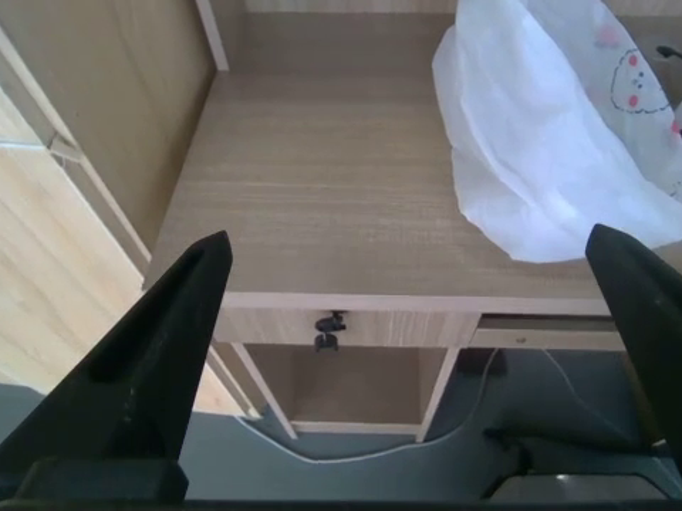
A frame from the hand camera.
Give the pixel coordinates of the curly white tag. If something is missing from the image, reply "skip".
skip
